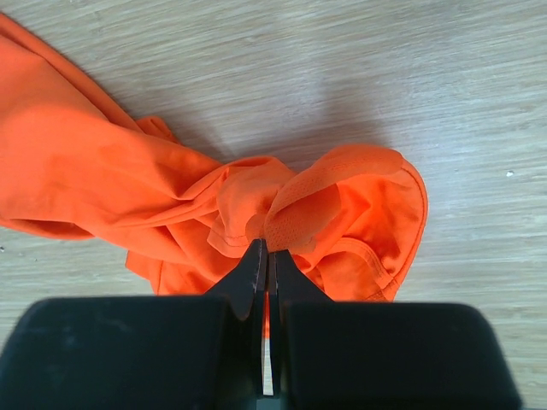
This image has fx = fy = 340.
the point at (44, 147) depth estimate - 28.5 centimeters
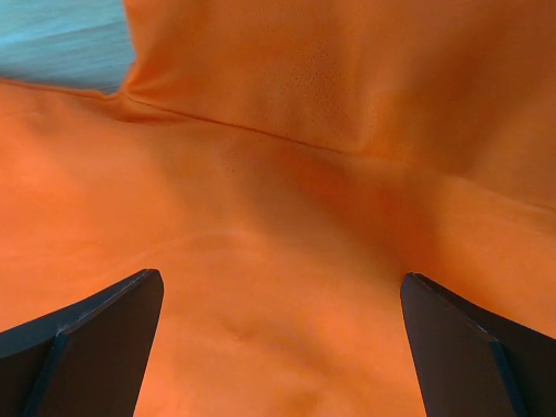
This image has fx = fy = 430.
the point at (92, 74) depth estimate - 17.5 centimeters
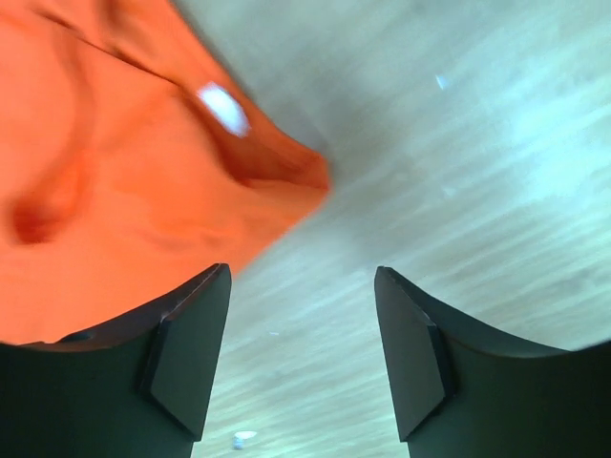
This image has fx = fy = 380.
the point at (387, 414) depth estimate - 25.3 centimeters
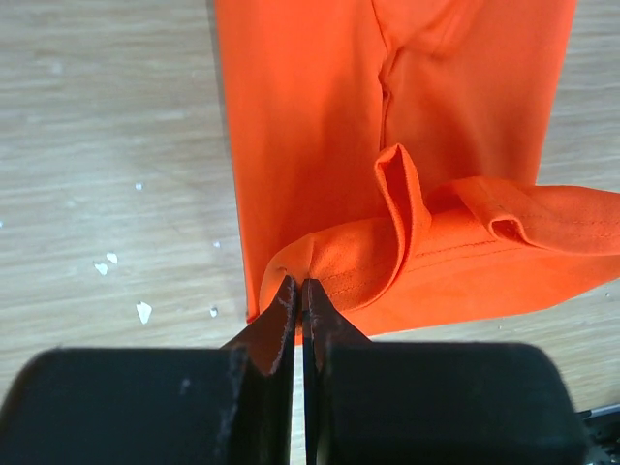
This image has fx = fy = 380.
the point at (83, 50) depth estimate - 19.4 centimeters
